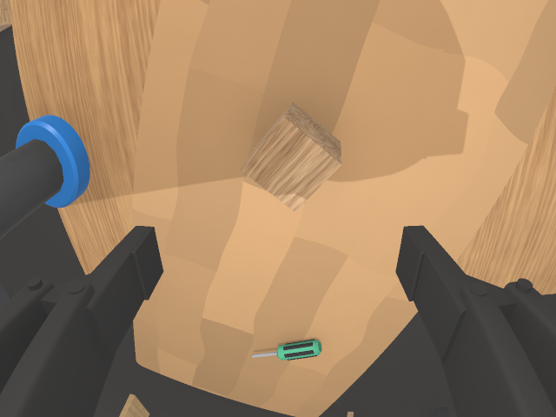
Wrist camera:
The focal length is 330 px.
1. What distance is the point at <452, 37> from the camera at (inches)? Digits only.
6.8
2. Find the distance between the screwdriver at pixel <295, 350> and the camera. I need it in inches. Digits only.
12.7
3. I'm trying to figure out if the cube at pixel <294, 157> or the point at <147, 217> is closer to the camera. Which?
cube at pixel <294, 157>
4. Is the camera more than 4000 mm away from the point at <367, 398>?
no
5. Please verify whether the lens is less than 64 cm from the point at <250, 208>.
yes
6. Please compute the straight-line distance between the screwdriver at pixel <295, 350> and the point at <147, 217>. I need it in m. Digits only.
0.200
